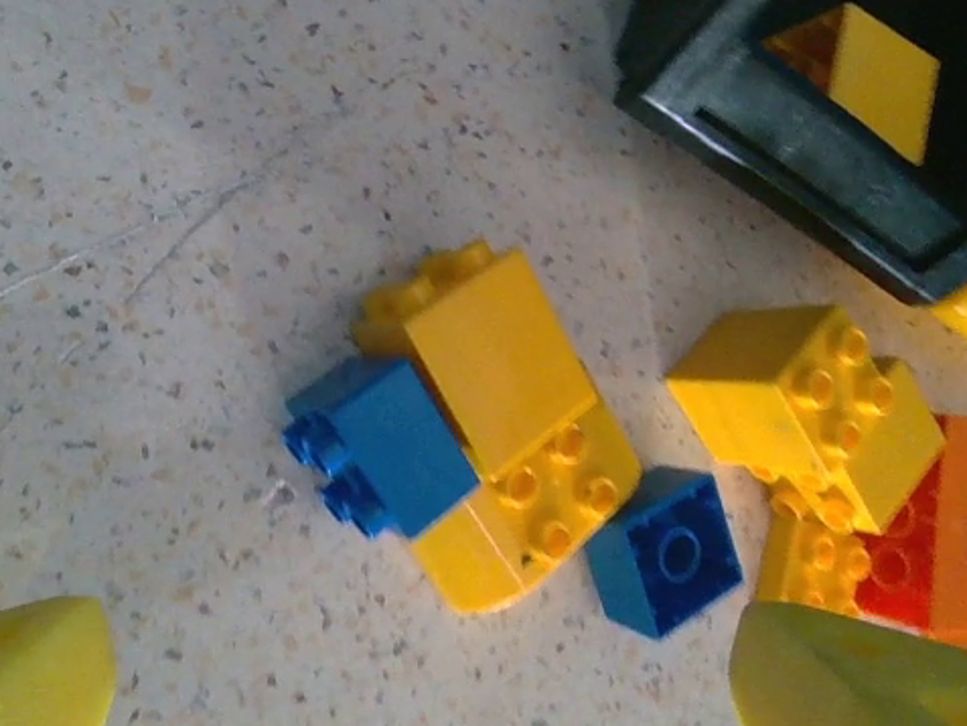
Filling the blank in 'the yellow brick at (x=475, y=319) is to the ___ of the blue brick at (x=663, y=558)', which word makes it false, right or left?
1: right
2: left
1
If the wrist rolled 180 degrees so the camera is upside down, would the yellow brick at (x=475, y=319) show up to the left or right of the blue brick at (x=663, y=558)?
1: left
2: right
2
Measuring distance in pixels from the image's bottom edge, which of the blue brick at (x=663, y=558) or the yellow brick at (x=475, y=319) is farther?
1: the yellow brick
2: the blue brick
1
